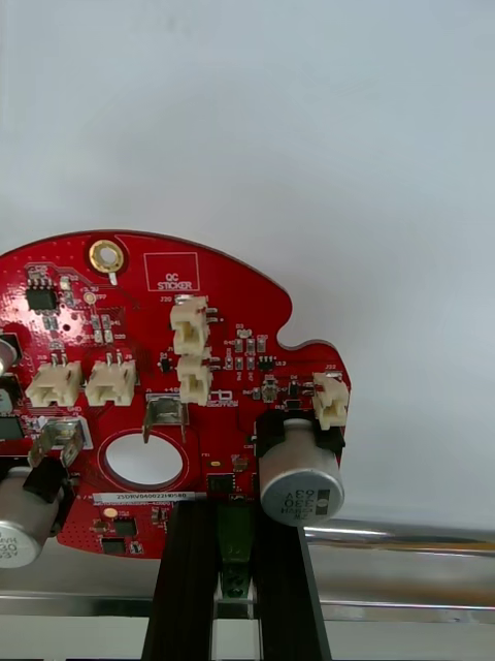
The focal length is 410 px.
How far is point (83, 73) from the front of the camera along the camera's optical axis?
0.323 ft

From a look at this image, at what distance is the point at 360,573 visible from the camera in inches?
6.64

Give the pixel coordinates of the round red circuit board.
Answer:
[155, 381]

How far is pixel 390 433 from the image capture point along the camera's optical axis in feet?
0.532

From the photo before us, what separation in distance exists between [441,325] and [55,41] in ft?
0.470

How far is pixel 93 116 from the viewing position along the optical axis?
103 millimetres

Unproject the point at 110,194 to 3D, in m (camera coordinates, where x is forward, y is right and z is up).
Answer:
(0.111, -0.035, 0.034)

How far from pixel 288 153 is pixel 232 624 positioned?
21.8 centimetres

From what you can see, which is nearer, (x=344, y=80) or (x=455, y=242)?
(x=344, y=80)

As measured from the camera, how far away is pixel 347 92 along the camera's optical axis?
0.357 ft

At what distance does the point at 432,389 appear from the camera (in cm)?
15.6

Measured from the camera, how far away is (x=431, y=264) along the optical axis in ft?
0.438

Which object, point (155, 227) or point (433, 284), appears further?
point (433, 284)

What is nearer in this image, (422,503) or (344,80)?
(344,80)

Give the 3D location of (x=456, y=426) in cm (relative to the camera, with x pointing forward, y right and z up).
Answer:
(16.6, 9.0, -4.3)

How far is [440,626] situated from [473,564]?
0.084 metres

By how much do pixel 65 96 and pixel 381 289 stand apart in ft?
0.351

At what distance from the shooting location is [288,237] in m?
0.123
